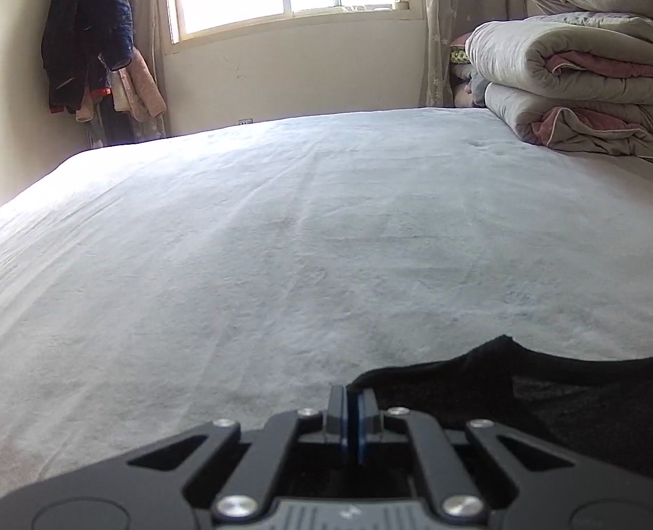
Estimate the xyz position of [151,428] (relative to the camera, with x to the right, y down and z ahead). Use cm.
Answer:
(-9.8, 8.8, 18.4)

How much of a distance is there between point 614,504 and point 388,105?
225.4cm

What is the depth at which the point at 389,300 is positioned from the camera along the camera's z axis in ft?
0.867

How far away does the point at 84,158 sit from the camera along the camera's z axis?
3.612ft

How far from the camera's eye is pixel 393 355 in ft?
0.711

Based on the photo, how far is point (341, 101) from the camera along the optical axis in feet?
6.797

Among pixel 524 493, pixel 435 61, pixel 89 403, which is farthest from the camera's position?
pixel 435 61

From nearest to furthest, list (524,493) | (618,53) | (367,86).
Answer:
1. (524,493)
2. (618,53)
3. (367,86)

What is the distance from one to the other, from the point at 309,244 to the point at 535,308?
0.202 m

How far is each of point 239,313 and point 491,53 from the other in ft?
2.918

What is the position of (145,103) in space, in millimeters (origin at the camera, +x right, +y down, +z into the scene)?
(-1045, -950, 1911)

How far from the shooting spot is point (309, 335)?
0.242 m

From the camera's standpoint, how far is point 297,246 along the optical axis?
351 millimetres

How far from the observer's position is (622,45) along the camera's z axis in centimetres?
50.1

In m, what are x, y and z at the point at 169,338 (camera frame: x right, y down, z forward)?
(-0.111, 0.049, 0.253)

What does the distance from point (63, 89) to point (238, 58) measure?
39.91 inches

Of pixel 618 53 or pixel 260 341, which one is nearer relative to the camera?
pixel 260 341

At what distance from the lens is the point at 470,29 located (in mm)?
1716

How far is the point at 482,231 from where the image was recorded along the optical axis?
346 mm

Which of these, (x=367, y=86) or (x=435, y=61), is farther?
(x=367, y=86)

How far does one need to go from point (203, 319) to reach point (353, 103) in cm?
206.5

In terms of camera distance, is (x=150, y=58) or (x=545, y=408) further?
(x=150, y=58)

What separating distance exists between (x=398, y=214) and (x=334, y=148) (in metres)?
0.334
